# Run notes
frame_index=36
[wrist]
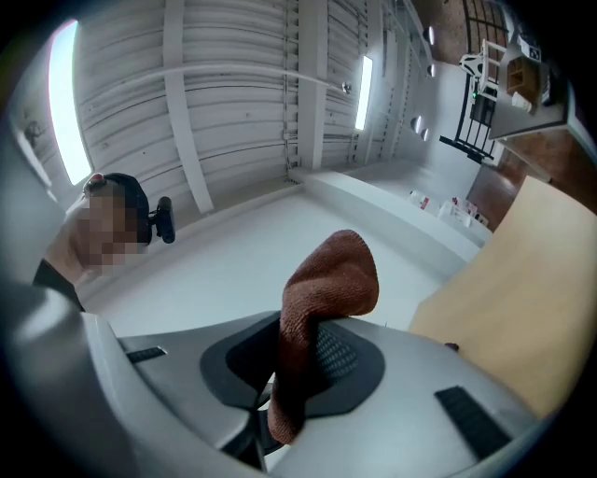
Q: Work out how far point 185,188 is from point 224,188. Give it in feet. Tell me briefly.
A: A string stretched from point 185,188 to point 224,188 would measure 1.4 ft.
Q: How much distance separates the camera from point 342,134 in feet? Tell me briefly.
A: Point 342,134 appears at a camera distance of 7.3 ft.
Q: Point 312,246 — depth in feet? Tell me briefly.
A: In camera coordinates, point 312,246 has a depth of 3.8 ft.
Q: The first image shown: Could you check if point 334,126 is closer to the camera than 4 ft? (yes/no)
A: no
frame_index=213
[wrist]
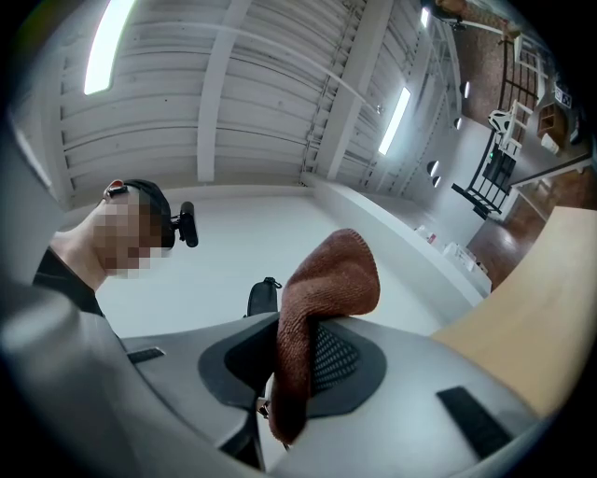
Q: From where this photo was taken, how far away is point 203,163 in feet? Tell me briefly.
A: The estimated depth of point 203,163 from the camera is 3.2 ft.
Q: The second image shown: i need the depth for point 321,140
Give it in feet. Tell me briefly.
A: The estimated depth of point 321,140 from the camera is 5.5 ft.
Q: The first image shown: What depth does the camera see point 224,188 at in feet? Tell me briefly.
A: Point 224,188 lies at roughly 4.9 ft from the camera.
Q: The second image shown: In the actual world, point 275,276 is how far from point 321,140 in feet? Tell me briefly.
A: The real-world distance between point 275,276 and point 321,140 is approximately 6.1 ft.
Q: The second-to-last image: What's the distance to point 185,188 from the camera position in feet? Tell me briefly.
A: Point 185,188 appears at a camera distance of 3.9 ft.
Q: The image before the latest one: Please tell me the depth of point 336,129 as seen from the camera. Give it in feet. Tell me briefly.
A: The distance between the lens and point 336,129 is 6.8 ft.
